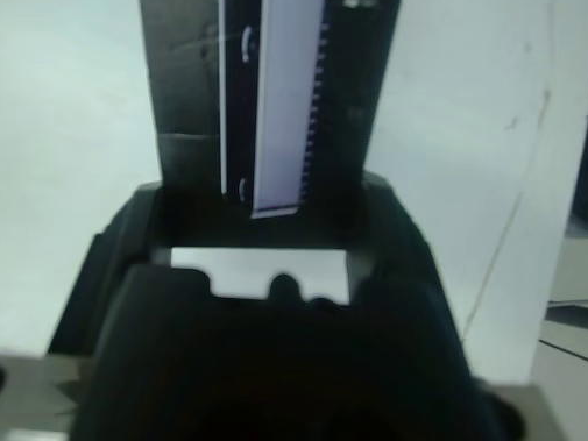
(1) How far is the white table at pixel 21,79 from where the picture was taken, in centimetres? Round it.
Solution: It's about 15 cm away.
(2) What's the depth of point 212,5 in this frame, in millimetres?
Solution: Roughly 71 mm.
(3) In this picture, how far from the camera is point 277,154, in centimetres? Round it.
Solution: Looks like 9 cm.
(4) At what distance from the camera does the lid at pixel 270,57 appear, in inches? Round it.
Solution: It's roughly 3 in from the lens.
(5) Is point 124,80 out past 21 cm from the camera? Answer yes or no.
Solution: no
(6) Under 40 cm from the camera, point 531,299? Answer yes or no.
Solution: yes
